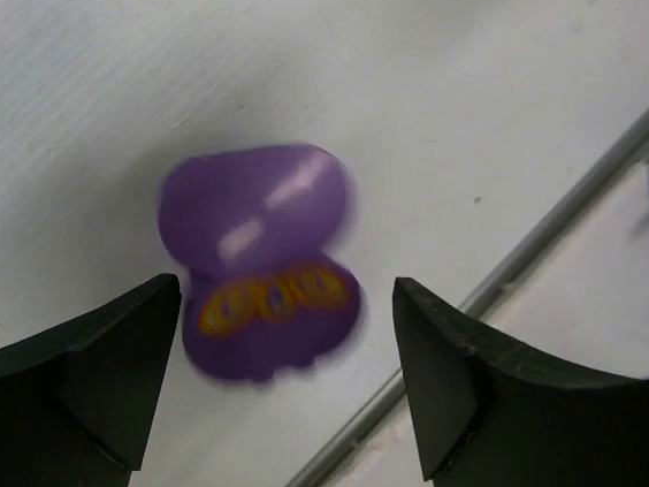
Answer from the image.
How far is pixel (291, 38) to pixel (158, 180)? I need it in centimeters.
7.7 centimeters

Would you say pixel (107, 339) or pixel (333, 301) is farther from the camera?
pixel (333, 301)

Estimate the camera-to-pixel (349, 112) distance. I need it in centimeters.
20.3 centimeters

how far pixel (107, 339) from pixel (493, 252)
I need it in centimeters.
25.4 centimeters

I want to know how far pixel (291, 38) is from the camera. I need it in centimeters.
17.7 centimeters

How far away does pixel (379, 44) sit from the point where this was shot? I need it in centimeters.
19.7 centimeters

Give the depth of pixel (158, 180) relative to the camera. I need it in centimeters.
17.3 centimeters

